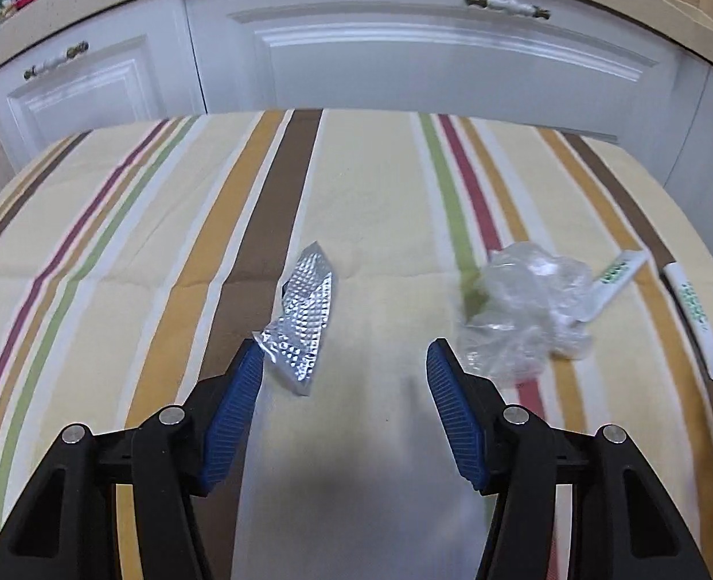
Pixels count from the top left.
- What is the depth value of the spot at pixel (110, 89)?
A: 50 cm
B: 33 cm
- B
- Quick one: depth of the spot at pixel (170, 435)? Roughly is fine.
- 7 cm.
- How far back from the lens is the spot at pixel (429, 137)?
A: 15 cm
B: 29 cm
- B
